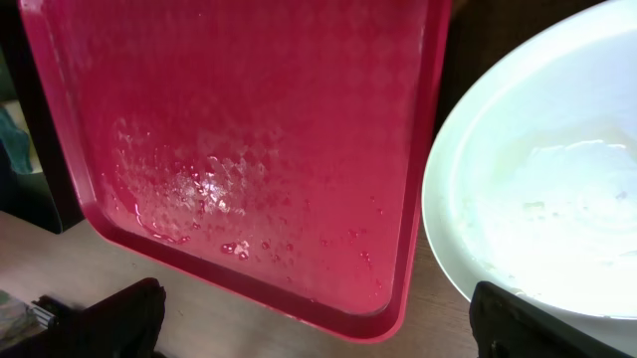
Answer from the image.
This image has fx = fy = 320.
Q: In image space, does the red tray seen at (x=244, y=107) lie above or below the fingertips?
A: Above.
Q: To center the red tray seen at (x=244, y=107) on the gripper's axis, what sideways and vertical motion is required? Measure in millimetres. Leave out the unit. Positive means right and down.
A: (-59, -14)
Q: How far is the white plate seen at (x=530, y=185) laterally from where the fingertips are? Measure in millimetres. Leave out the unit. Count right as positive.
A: +122
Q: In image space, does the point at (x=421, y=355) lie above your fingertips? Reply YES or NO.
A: NO.
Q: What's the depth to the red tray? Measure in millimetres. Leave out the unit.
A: 261
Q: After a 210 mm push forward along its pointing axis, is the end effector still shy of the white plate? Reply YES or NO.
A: NO.
